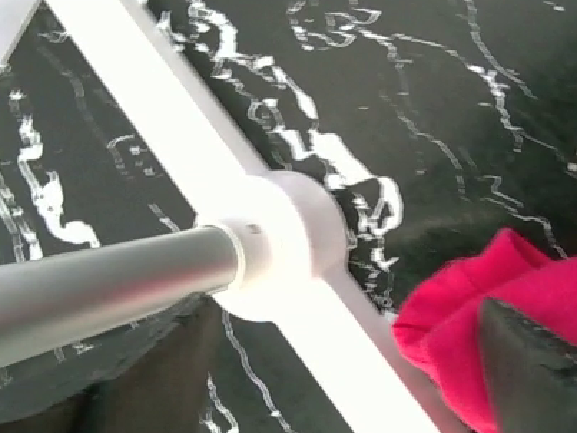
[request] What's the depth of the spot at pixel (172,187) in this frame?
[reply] Somewhere near 27.3 cm.
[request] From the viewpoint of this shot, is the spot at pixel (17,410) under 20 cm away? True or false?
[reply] True.
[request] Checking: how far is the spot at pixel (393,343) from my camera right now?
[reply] 20.5 cm.
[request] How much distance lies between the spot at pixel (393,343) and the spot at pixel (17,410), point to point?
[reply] roughly 15.1 cm
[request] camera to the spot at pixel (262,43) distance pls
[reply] I'd say 23.8 cm.
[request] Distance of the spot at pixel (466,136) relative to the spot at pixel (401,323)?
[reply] That's roughly 6.9 cm.
